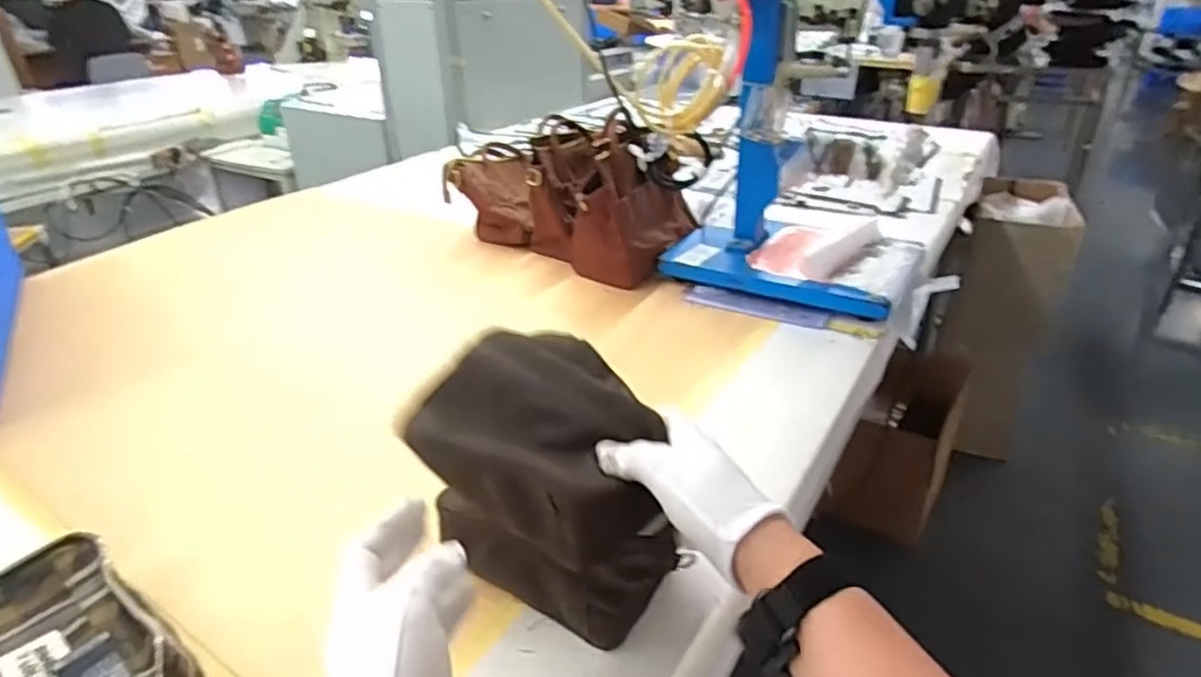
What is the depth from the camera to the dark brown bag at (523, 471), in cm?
48.8
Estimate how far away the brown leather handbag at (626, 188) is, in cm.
111.5
